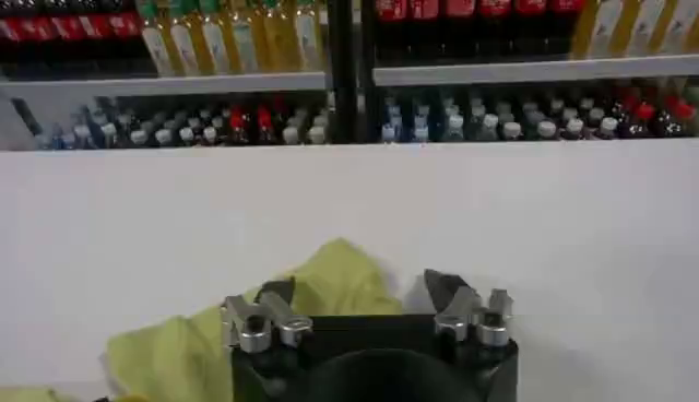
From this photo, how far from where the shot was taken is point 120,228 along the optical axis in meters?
0.288

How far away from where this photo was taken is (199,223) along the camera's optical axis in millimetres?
288

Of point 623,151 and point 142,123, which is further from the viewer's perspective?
point 142,123

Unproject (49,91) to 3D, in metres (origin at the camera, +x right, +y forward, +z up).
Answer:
(-0.752, 0.884, 0.288)

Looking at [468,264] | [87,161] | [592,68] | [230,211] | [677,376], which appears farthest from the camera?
[592,68]

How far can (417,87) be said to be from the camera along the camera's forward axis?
1019 mm

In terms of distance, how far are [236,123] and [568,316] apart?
0.893 m

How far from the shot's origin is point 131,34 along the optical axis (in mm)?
837

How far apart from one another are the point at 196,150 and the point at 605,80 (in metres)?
1.037

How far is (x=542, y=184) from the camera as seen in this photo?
0.998 ft

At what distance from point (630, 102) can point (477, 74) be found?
40.9cm

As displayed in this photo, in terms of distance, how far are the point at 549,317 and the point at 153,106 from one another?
1232 millimetres

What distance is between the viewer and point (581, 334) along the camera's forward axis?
191 mm

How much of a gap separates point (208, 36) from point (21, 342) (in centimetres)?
78.6

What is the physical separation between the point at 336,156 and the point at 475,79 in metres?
0.558

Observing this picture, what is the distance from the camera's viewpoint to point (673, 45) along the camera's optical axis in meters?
0.741

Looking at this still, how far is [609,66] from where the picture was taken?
2.455 feet

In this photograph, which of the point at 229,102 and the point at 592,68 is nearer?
the point at 592,68

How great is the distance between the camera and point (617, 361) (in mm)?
178

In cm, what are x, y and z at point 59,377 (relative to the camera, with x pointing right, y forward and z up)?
(-15.5, 18.8, -8.9)

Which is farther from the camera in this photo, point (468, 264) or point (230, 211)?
point (230, 211)

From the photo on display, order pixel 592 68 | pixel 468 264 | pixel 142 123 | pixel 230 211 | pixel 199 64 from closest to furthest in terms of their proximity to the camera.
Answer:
pixel 468 264 < pixel 230 211 < pixel 592 68 < pixel 199 64 < pixel 142 123

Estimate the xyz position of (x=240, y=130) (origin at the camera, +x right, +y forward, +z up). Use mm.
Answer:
(-294, 938, 201)
